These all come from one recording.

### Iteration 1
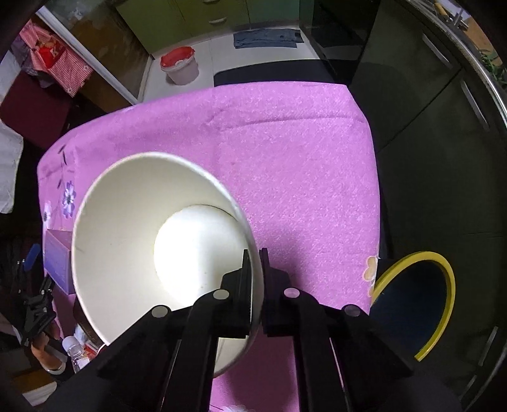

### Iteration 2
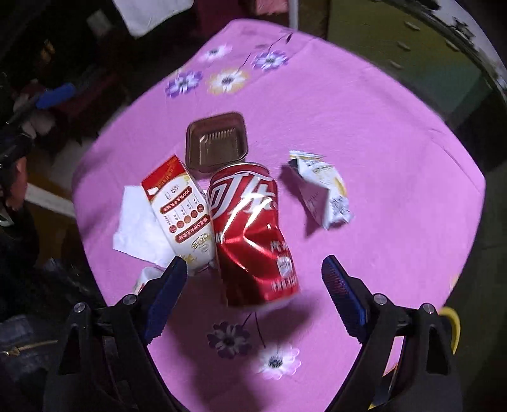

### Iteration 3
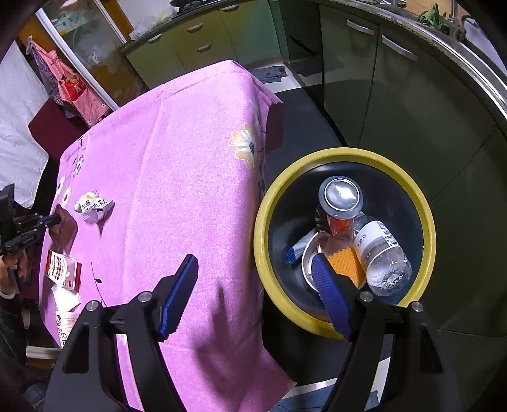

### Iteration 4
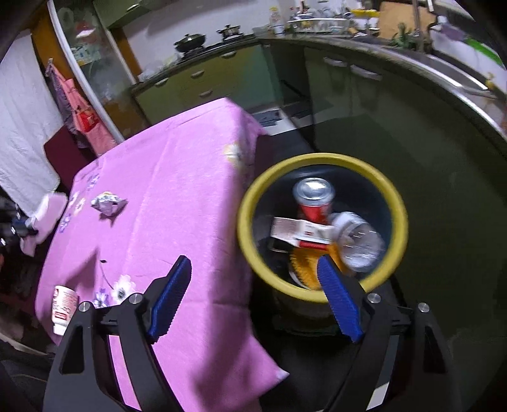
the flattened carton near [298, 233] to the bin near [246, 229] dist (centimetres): 7.0
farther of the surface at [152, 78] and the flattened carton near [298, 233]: surface at [152, 78]
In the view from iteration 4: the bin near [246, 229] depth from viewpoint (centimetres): 26.3
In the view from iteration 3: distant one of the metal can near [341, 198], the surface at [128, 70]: surface at [128, 70]
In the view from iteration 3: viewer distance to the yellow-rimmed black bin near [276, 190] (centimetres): 23.3
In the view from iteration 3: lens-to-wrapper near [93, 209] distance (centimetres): 20.9
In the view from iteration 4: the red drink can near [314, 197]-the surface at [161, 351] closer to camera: surface at [161, 351]
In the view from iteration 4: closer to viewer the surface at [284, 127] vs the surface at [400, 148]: surface at [400, 148]
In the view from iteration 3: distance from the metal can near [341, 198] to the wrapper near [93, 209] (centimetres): 33.9
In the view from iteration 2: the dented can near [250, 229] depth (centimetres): 13.0
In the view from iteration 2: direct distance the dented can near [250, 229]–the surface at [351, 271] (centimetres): 12.3
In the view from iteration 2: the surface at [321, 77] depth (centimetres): 23.9
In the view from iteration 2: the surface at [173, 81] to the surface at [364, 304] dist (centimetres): 40.8
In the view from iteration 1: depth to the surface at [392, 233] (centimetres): 73.5
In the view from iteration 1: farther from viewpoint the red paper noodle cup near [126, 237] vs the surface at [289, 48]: surface at [289, 48]
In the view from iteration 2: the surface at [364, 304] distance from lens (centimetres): 6.6
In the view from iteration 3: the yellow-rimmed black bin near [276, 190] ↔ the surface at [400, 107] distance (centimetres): 50.4
